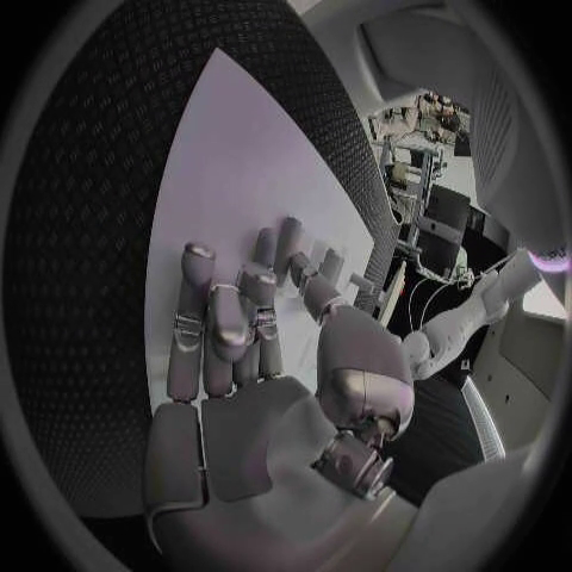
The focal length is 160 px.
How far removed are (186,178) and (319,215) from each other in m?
0.133

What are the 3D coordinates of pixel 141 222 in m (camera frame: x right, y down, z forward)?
(-0.082, -0.029, 0.069)

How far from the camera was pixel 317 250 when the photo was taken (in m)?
0.183

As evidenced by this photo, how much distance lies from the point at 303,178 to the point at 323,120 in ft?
0.197

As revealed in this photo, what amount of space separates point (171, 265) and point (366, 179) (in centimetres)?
28.7

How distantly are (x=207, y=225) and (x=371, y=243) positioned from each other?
0.337 meters

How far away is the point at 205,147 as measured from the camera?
7.6cm

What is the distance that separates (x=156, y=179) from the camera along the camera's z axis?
0.222ft

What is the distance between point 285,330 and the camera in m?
0.193

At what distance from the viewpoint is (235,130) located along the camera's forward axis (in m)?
0.083

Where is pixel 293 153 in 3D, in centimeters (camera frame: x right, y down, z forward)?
(1.0, -9.0, 11.9)

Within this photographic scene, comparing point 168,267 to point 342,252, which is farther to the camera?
point 342,252

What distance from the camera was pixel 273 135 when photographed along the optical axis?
0.102m

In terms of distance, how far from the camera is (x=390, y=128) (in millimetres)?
1418

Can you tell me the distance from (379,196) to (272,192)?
0.296 m

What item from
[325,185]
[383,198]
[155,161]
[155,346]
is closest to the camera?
[155,161]

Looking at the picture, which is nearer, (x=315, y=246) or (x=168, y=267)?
(x=168, y=267)

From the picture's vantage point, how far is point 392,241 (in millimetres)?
511

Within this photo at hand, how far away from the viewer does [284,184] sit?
0.123 meters

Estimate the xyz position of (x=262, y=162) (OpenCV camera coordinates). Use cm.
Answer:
(-1.4, -7.2, 10.5)

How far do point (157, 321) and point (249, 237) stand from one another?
3.26 inches

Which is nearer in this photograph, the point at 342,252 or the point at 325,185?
the point at 325,185

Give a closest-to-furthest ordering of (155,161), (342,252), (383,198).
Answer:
(155,161), (342,252), (383,198)
